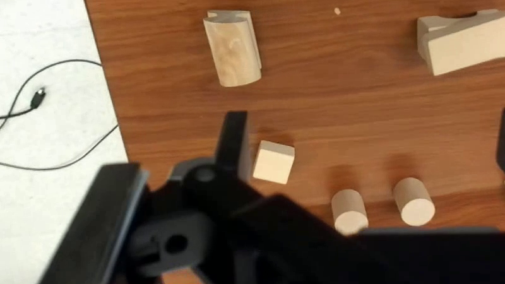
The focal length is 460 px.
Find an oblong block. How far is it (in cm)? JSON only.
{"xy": [414, 202], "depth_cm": 38.7}
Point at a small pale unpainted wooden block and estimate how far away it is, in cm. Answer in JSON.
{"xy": [276, 154], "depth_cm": 38.4}
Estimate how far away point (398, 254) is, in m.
0.090
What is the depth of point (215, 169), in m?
0.115
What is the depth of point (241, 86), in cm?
37.9
